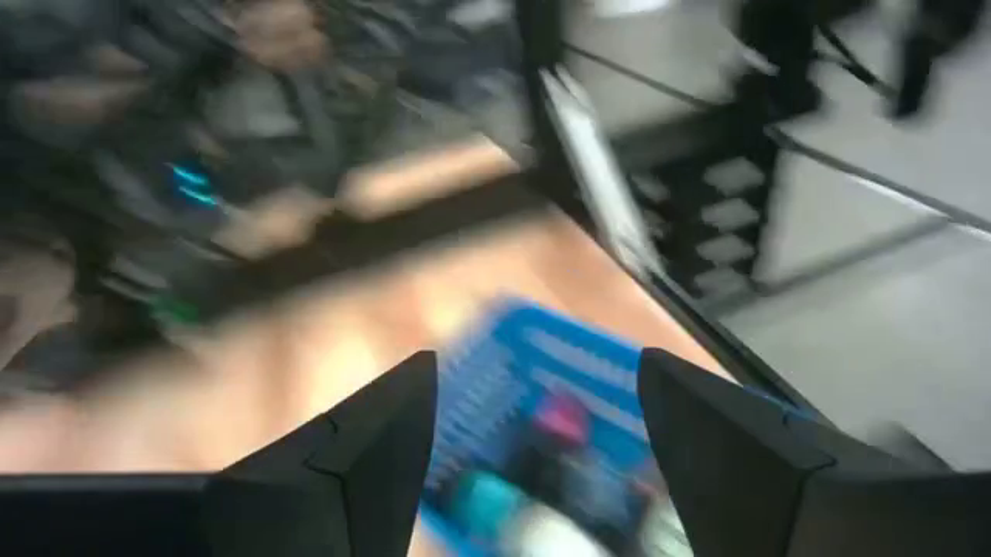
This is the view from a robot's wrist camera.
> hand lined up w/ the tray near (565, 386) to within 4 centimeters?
Nope
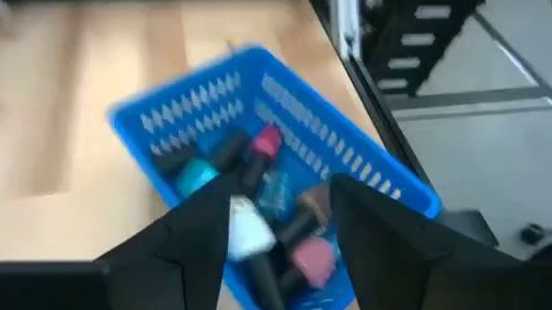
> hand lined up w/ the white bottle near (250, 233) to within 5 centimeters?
Nope
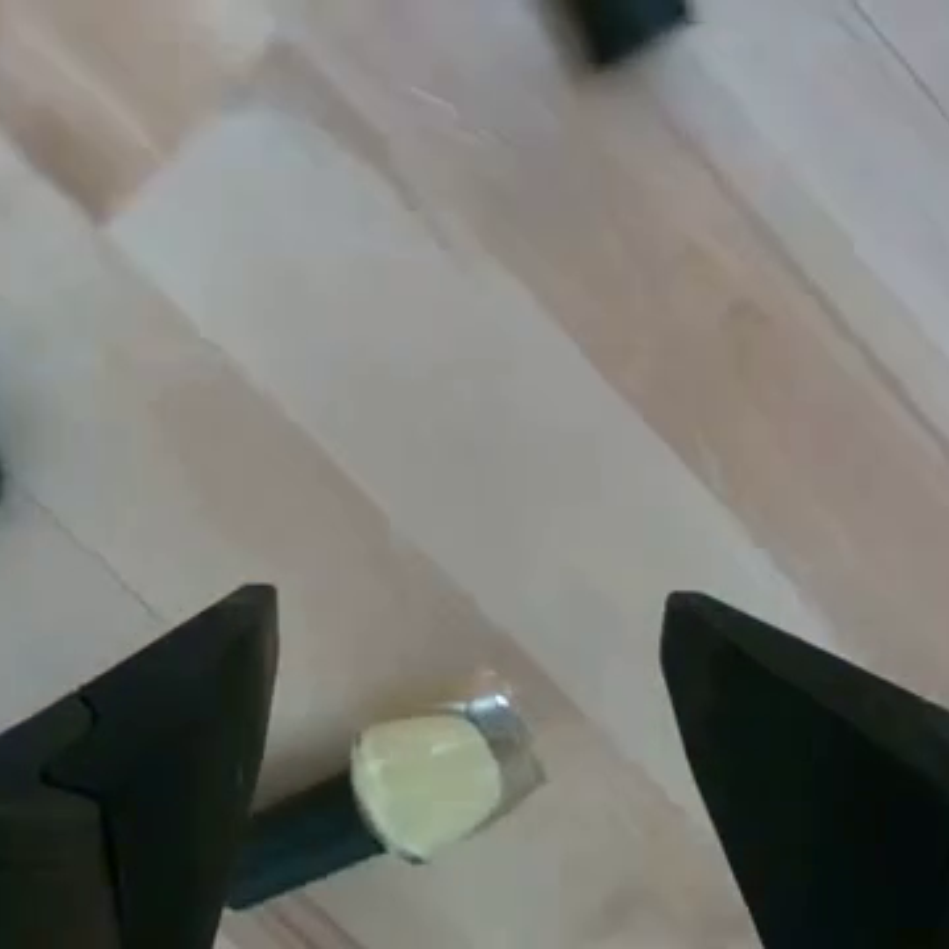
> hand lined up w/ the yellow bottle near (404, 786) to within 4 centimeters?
Nope
